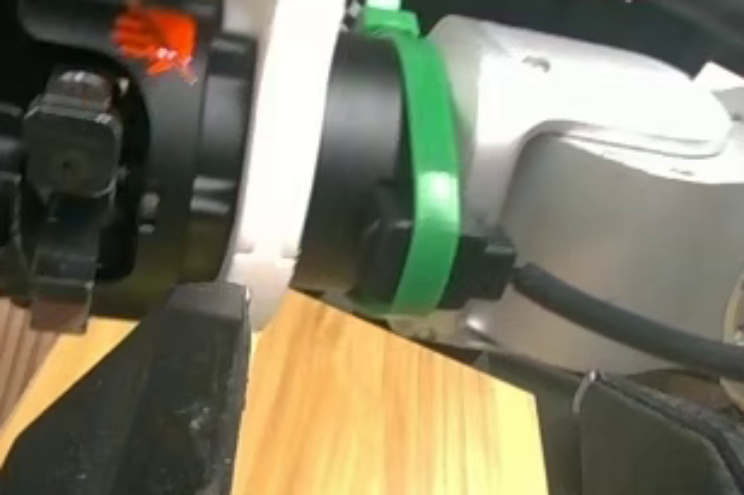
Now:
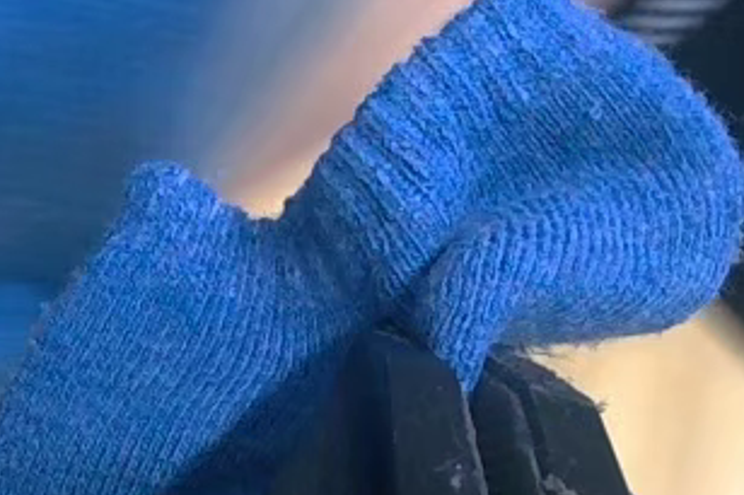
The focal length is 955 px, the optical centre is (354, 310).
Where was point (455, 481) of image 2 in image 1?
on the gripper
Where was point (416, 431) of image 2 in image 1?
on the gripper
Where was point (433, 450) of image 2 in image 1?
on the gripper
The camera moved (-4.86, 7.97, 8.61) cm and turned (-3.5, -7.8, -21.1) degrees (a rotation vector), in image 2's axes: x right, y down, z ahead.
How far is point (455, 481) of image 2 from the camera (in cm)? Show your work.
In image 1: it moves with the camera, so can't triangulate
Estimated depth ≈ 6.5 cm
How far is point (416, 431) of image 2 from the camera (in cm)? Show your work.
In image 1: it moves with the camera, so can't triangulate
Estimated depth ≈ 6.9 cm
